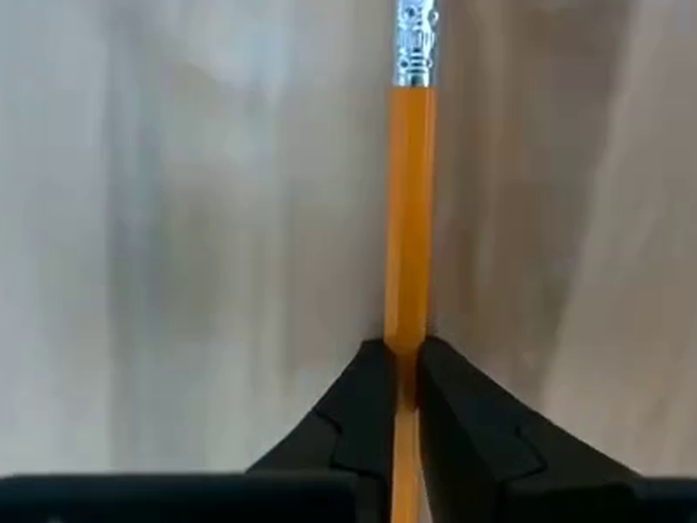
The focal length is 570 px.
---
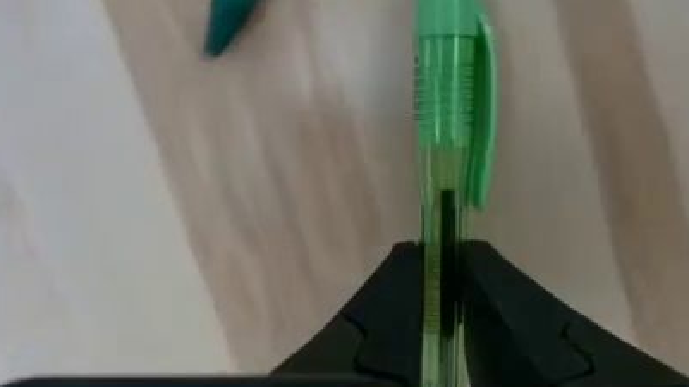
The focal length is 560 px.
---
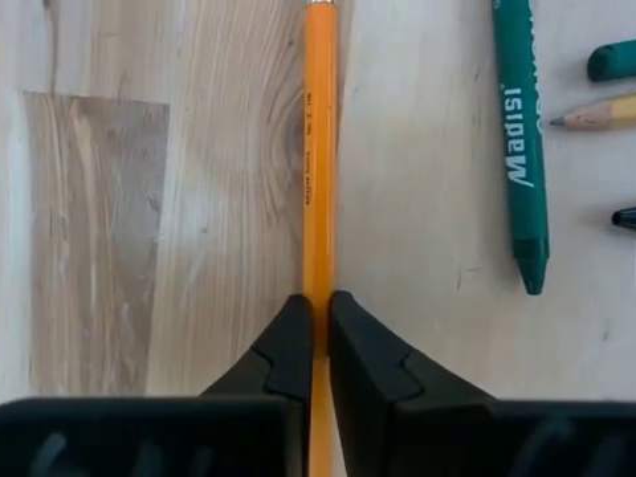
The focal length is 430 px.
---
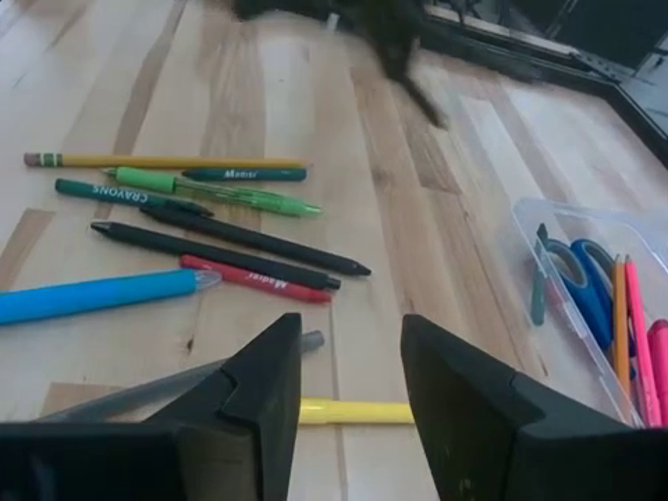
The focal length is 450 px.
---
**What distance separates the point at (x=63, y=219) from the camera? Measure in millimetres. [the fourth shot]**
I'd say 247 millimeters.

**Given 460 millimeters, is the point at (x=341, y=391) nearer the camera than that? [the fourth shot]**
yes

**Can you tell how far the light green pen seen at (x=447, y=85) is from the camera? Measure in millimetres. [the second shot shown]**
It's about 95 millimeters away.

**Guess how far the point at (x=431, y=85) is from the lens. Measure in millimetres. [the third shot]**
It's about 106 millimeters away.

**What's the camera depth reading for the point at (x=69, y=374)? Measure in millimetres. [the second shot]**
I'd say 156 millimeters.

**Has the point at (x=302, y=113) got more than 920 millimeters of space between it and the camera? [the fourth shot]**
no

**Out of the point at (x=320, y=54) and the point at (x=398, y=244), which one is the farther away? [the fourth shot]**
The more distant is the point at (x=320, y=54).

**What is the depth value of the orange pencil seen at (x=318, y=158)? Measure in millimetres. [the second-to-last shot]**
Roughly 104 millimeters.

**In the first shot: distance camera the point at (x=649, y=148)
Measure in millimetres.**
Depth: 95 millimeters.

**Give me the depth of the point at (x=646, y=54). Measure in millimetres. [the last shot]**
Maybe 3484 millimeters.

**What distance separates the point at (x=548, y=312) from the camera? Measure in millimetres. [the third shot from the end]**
Looks like 73 millimeters.

